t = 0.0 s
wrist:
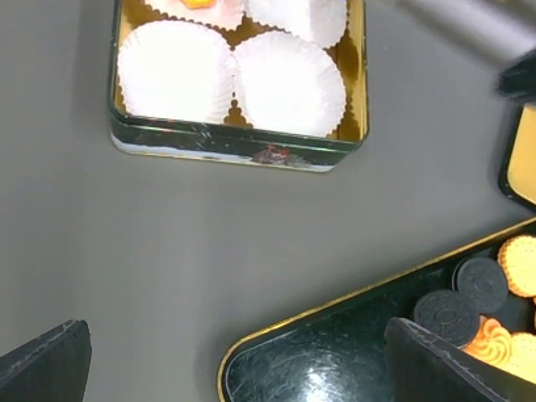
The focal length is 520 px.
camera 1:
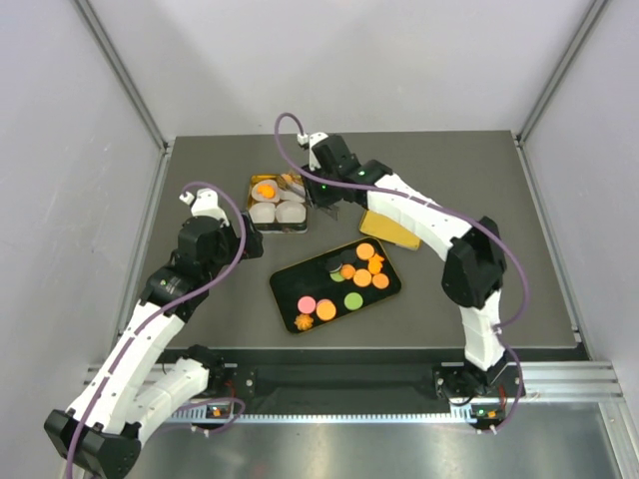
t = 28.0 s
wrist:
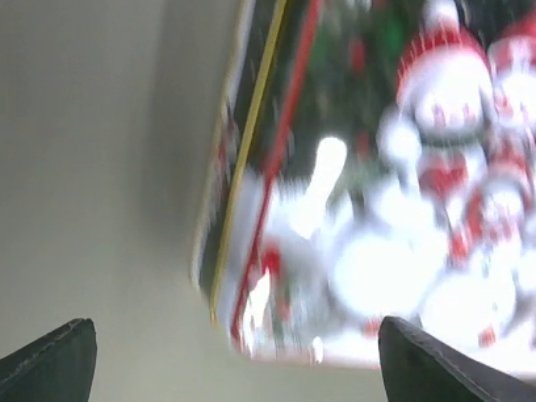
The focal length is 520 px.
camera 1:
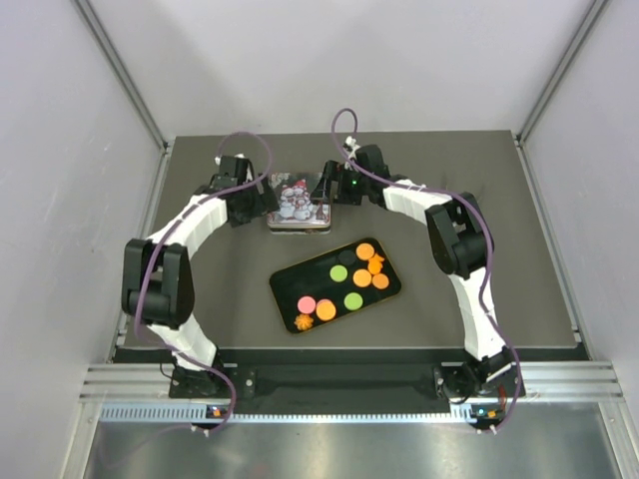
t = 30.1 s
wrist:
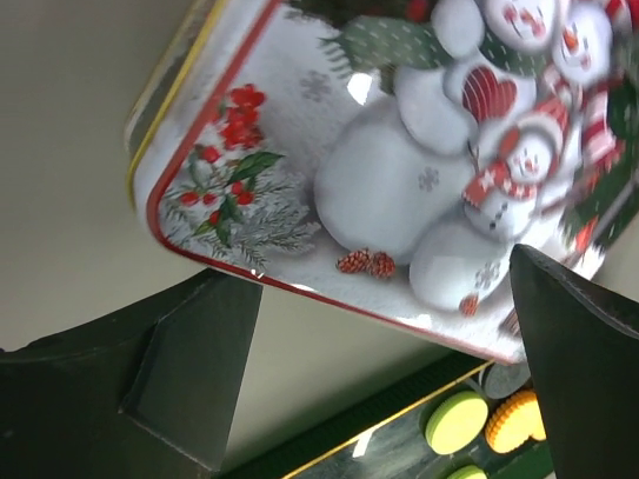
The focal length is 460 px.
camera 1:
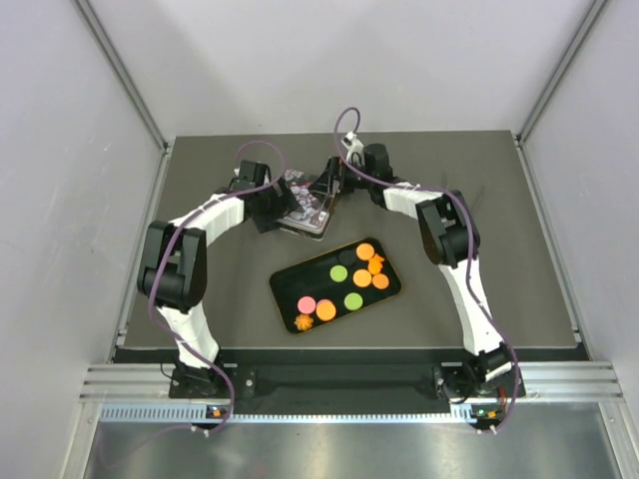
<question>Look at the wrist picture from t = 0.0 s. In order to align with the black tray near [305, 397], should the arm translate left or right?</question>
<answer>Right, I think.</answer>
